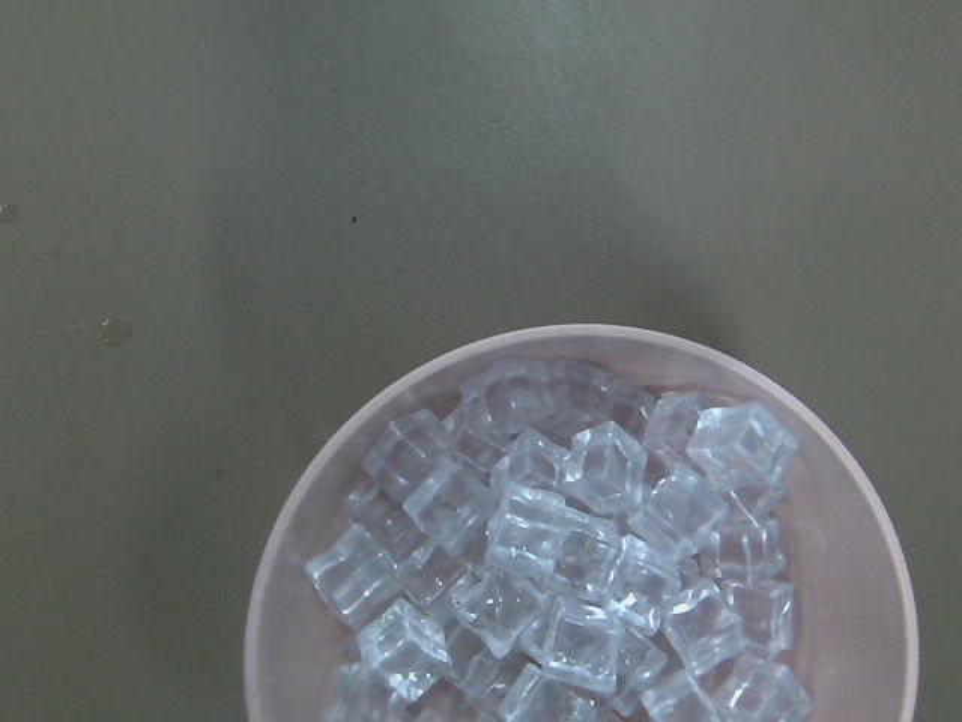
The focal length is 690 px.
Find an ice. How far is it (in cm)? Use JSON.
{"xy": [355, 575], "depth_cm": 23.8}
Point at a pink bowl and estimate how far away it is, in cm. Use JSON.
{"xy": [853, 661], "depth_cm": 22.9}
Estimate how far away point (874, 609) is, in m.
0.22
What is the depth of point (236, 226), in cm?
29.9
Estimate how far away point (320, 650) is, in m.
0.25
